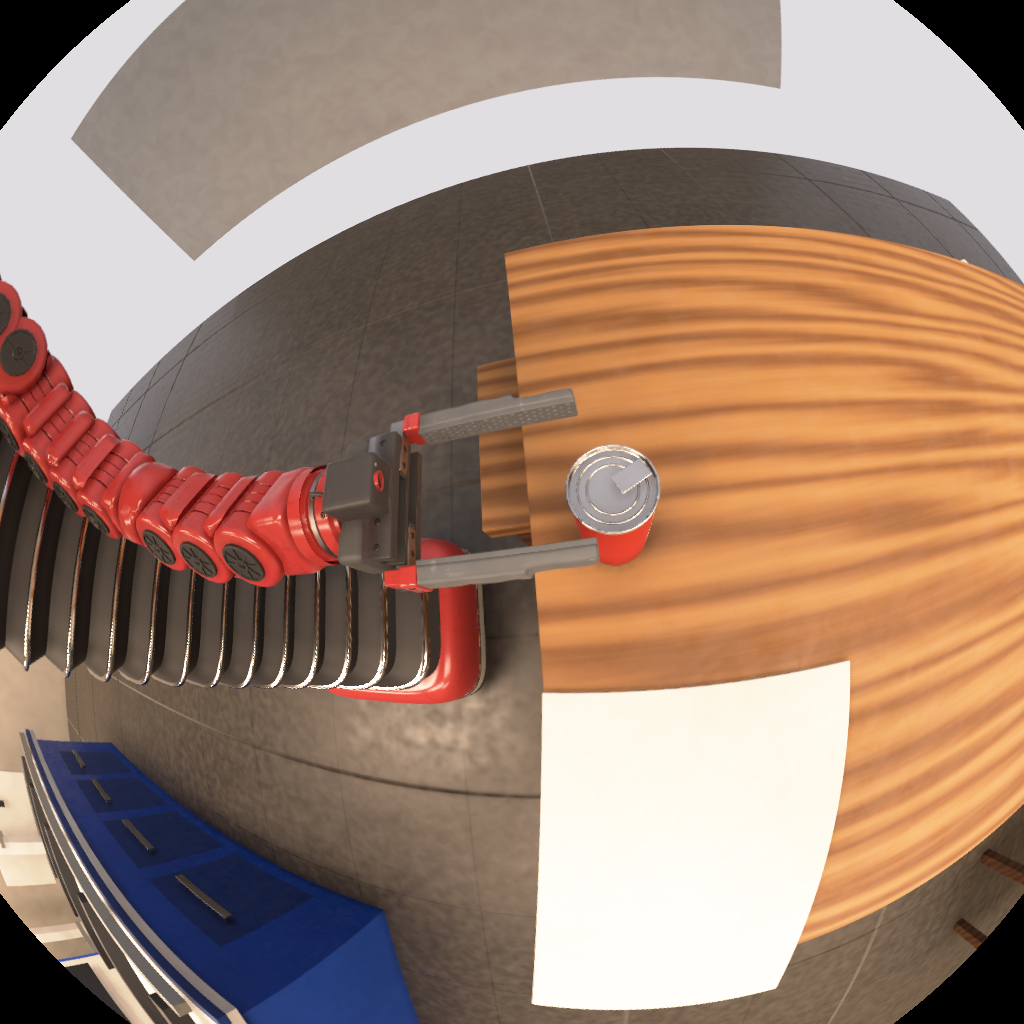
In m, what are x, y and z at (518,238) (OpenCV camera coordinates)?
(0.034, -1.420, 1.649)

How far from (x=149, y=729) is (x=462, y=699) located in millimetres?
2364

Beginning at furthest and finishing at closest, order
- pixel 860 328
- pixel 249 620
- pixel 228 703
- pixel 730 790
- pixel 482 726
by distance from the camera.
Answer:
pixel 228 703, pixel 482 726, pixel 249 620, pixel 860 328, pixel 730 790

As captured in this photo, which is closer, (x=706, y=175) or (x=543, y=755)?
(x=543, y=755)

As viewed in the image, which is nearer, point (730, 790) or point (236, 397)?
point (730, 790)

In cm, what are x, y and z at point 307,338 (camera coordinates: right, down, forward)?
(-118.7, -100.7, 185.9)

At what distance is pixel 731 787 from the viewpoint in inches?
9.47

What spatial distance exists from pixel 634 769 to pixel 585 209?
91.73 inches

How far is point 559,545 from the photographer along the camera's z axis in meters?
0.192

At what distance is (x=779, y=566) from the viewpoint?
0.968 feet

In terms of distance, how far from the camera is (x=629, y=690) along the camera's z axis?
301mm

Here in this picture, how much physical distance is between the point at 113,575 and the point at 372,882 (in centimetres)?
139.6

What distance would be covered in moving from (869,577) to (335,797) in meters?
1.593

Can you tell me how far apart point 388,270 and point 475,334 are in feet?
3.152

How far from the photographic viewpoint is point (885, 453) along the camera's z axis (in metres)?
0.284

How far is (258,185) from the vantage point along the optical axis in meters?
3.836

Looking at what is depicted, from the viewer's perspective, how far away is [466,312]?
153.8 cm

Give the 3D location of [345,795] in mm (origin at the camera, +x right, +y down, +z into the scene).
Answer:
(-595, 1013, 1023)

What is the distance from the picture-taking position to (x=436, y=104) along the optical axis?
329.0cm

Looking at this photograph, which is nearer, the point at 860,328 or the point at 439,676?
the point at 860,328

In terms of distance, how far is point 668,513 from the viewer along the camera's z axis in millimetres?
340

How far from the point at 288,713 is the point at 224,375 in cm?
231.6

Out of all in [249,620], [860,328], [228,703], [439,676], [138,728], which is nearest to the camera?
[860,328]
